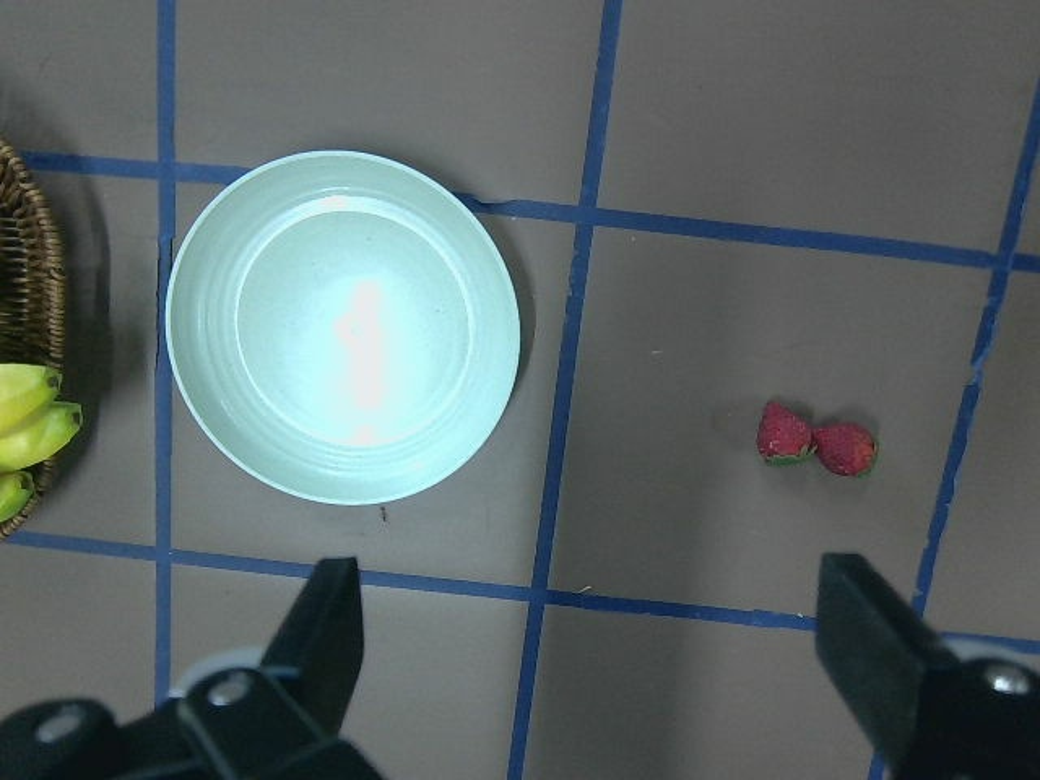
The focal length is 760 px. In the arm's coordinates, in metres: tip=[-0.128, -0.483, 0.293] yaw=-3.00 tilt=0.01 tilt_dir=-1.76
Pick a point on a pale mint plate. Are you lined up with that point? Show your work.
Pale mint plate: at (345, 324)
Spot straight below the gripper: (563, 354)
Offset right in the picture ≈ -0.126 m
Offset up in the picture ≈ 0.021 m
Picture right, in the arm's axes = (cos(yaw), sin(yaw)) = (cos(-3.00), sin(-3.00)) = (-0.990, -0.141)
Picture up, in the arm's axes = (-sin(yaw), cos(yaw)) = (0.141, -0.990)
Move = offset right × picture right + offset up × picture up = -0.126 × (-0.990, -0.141) + 0.021 × (0.141, -0.990) = (0.128, -0.003) m
Target = tip + move = (-0.128, -0.483) + (0.128, -0.003) = (0.000, -0.486) m
Length of the move = √(0.128² + (-0.003)²) = 0.128 m
Lined up (within 0.02 m)? 0.128 ≥ 0.02, so no
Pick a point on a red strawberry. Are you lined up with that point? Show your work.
Red strawberry: at (785, 434)
Spot straight below the gripper: (563, 354)
Offset right in the picture ≈ 0.125 m
Offset up in the picture ≈ -0.044 m
Picture right, in the arm's axes = (cos(yaw), sin(yaw)) = (cos(-3.00), sin(-3.00)) = (-0.990, -0.141)
Picture up, in the arm's axes = (-sin(yaw), cos(yaw)) = (0.141, -0.990)
Move = offset right × picture right + offset up × picture up = 0.125 × (-0.990, -0.141) + (-0.044) × (0.141, -0.990) = (-0.130, 0.026) m
Target = tip + move = (-0.128, -0.483) + (-0.130, 0.026) = (-0.258, -0.457) m
Length of the move = √((-0.130)² + 0.026²) = 0.133 m
Lined up (within 0.02 m)? 0.133 ≥ 0.02, so no
